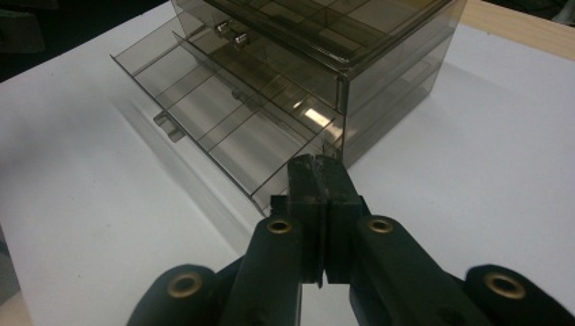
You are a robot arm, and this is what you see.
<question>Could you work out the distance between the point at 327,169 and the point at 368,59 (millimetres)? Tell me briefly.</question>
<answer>Roughly 104 millimeters.</answer>
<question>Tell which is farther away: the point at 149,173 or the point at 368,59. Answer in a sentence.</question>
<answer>The point at 149,173 sits farther back.</answer>
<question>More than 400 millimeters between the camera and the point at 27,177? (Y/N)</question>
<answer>N.</answer>
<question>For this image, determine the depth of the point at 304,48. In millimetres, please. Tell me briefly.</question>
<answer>182 millimeters, roughly.</answer>
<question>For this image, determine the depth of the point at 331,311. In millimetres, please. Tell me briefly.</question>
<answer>Close to 191 millimeters.</answer>
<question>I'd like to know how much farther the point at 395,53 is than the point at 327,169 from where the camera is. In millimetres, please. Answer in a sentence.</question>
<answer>The point at 395,53 sits 89 millimeters further back.</answer>
